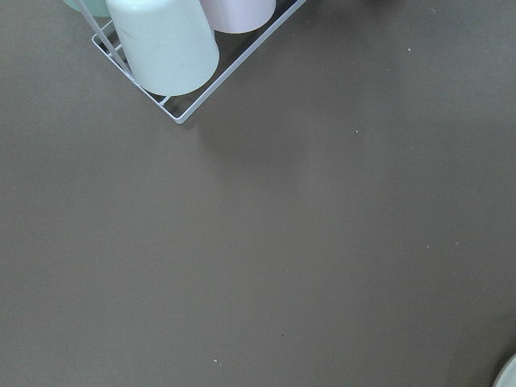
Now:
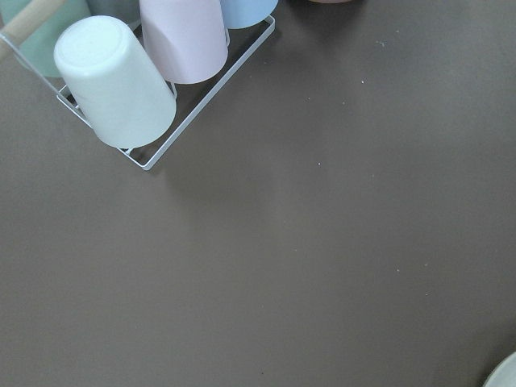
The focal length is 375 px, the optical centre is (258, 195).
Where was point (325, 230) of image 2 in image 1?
[356, 200]
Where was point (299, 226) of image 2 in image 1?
[330, 193]
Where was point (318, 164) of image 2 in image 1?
[356, 131]
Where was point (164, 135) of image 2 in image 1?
[201, 88]
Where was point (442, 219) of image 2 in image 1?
[478, 199]
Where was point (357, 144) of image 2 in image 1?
[398, 114]
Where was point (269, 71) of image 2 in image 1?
[312, 30]
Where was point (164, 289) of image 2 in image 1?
[189, 245]
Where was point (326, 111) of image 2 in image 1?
[369, 77]
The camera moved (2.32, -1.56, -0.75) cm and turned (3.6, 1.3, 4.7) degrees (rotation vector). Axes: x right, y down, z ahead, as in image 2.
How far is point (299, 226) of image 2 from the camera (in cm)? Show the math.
Match in image 1: (330, 193)
Lens distortion: small
Corrected for the turn = (330, 193) rotated by (-3.6, -1.3, -4.7) degrees = (322, 211)
Disparity in x = 322 - 299 = 23 px
Pixels from centre = 322 - 258 = 64 px
Depth = (focal length * move right - pixels from centre * move ahead) / disparity = (375 * 2.32 - 64 * (-0.75)) / 23 = (870 - (-48)) / 23 = 918 / 23 = 39.9 cm
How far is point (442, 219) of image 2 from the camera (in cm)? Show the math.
Match in image 1: (478, 199)
Lens distortion: small
Corrected for the turn = (478, 199) rotated by (-3.6, -1.3, -4.7) degrees = (468, 205)
Disparity in x = 468 - 442 = 26 px
Pixels from centre = 468 - 258 = 210 px
Depth = (focal length * move right - pixels from centre * move ahead) / disparity = (375 * 2.32 - 210 * (-0.75)) / 26 = (870 - (-157.5)) / 26 = 1027.5 / 26 = 39.5 cm
